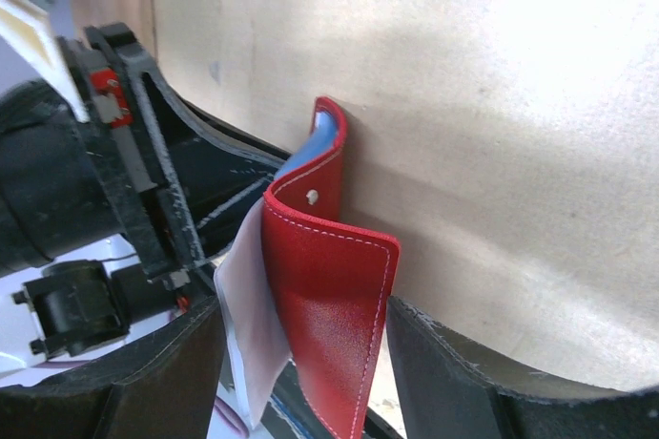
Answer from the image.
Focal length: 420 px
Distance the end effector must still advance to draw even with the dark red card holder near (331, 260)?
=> about 0.007 meters
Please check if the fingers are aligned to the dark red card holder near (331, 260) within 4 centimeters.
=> yep
